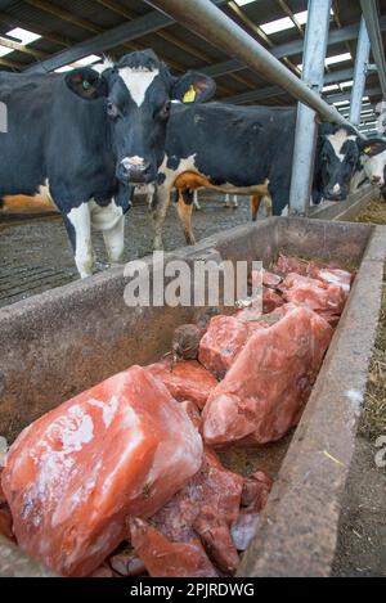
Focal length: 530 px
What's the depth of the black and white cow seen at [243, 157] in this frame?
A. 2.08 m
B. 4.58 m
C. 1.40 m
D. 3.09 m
B
